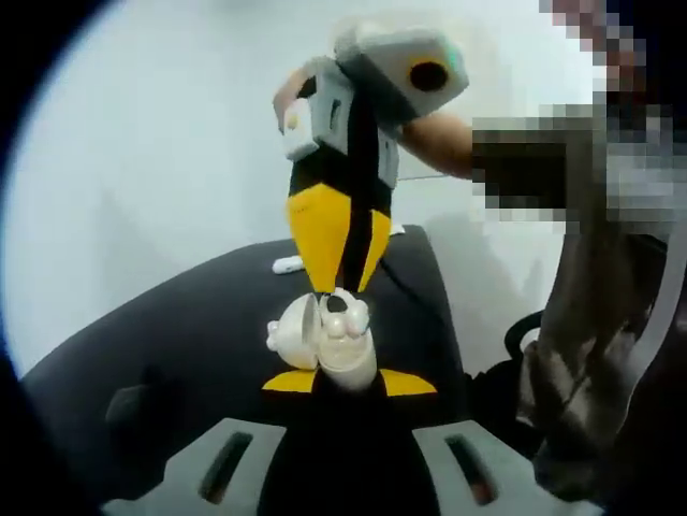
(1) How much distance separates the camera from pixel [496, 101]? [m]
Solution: 0.495m, roughly.
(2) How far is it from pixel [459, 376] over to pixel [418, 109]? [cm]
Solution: About 17.6cm.
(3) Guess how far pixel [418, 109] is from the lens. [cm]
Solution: About 12.1cm.
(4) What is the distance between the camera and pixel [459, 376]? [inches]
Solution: That's 4.7in.
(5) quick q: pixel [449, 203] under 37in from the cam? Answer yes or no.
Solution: yes
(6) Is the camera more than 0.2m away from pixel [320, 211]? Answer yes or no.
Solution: no
